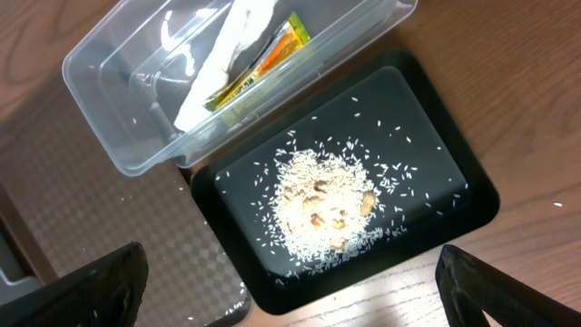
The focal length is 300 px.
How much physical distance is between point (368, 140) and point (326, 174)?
0.193ft

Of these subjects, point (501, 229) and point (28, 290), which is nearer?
point (501, 229)

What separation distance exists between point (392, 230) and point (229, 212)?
193 mm

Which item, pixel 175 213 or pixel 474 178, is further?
pixel 175 213

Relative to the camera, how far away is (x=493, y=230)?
0.976ft

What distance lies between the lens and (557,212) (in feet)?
0.926

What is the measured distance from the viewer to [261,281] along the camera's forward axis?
14.08 inches

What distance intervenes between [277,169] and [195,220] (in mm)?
130

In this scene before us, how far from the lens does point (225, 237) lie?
0.353 m

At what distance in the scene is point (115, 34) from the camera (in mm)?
279

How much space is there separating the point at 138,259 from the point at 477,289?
9.8cm

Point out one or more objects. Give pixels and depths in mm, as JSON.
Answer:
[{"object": "black tray", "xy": [455, 155], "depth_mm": 297}, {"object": "tub", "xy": [100, 54], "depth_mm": 290}]

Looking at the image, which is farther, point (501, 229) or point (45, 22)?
point (45, 22)

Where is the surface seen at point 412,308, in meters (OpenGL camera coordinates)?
(0.140, -0.164, -0.328)

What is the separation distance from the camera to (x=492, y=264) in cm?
30.2

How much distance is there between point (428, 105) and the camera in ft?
0.972

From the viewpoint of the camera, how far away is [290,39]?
1.002 feet

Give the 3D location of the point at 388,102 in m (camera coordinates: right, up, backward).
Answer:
(0.105, 0.063, -0.307)
